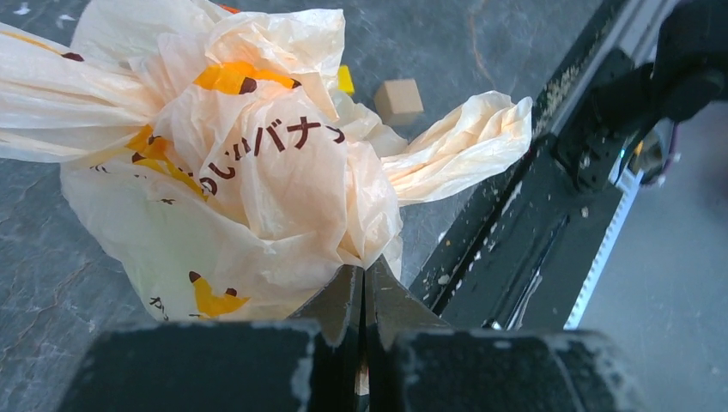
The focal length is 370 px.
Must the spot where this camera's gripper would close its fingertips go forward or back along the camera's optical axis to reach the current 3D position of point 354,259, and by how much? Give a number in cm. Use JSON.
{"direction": "back", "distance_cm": 2.9}

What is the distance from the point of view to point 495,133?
0.17 metres

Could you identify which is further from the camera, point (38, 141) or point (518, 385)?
point (38, 141)

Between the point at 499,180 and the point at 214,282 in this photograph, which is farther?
the point at 499,180

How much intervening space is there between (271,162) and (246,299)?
0.162 ft

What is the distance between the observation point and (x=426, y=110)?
1.161ft

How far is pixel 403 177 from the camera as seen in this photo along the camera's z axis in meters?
0.14

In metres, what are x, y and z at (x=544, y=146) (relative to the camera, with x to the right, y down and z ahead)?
(0.185, -0.065, 0.393)

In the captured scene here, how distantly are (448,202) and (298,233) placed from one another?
241 millimetres

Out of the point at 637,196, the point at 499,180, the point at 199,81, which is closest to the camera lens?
the point at 199,81

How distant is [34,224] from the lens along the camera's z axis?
0.24 m

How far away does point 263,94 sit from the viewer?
0.379 feet

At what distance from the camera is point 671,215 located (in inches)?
17.11

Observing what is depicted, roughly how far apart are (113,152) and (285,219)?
72mm

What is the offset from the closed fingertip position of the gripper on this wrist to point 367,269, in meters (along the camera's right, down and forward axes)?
(0.001, 0.001, -0.034)

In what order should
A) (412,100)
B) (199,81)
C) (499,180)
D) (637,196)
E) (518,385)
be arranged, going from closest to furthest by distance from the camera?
(518,385) → (199,81) → (412,100) → (499,180) → (637,196)

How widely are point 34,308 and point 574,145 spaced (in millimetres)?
477

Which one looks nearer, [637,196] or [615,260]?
[615,260]

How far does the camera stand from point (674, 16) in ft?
1.08

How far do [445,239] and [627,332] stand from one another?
0.22 m

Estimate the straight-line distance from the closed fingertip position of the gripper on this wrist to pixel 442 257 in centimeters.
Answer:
19.6

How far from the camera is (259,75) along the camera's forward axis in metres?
0.12

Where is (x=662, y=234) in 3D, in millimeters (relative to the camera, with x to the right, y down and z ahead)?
(335, 31, 422)

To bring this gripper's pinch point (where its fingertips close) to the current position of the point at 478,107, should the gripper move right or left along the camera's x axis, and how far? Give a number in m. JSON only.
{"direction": "right", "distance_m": 0.051}

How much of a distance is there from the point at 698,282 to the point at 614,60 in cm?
28.1

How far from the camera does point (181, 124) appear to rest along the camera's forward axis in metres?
0.12

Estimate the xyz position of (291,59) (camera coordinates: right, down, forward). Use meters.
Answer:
(-0.028, -0.052, 0.131)
